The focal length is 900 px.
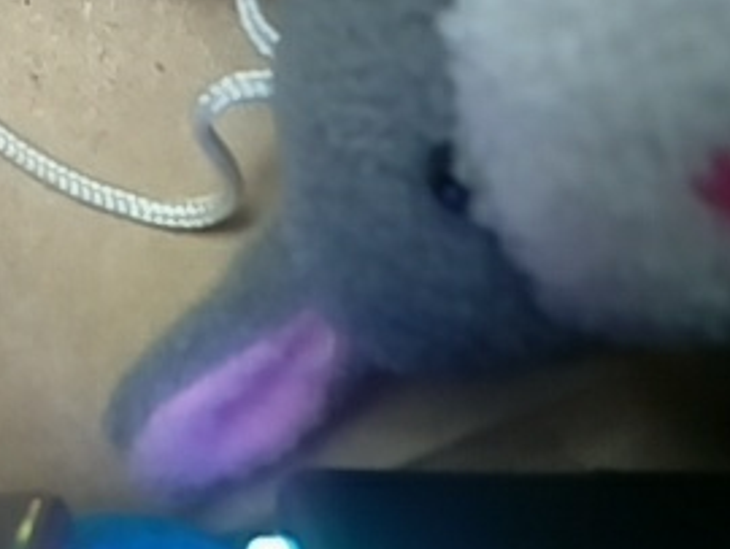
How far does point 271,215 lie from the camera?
77mm

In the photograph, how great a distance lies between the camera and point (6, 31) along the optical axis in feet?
0.241

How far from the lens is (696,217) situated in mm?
42

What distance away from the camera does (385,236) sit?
51 mm

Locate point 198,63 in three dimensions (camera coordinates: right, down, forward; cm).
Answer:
(-1.4, -1.8, 7.6)

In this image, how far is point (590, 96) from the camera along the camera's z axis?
0.041 metres

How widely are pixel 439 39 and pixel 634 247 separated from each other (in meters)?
0.013

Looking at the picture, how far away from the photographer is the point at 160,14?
0.076m

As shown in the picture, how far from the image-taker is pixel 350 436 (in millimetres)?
77

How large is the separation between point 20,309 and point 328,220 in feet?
0.115

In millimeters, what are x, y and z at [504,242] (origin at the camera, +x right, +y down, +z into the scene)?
(7, -2, 47)

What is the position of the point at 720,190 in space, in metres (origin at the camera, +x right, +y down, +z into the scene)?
(0.015, -0.004, 0.041)

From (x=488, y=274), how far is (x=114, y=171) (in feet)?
0.127

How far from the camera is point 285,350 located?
6.4 centimetres

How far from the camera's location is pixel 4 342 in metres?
0.073
